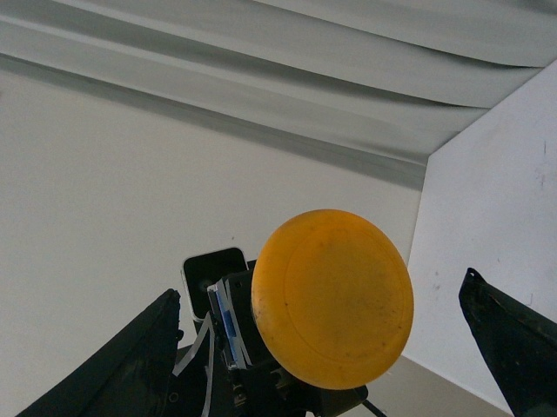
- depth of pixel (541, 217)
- Somewhere near 435 mm.
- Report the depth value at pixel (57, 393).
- It's roughly 64 mm from the lens.
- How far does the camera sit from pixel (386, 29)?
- The camera is 466 mm from pixel (386, 29).
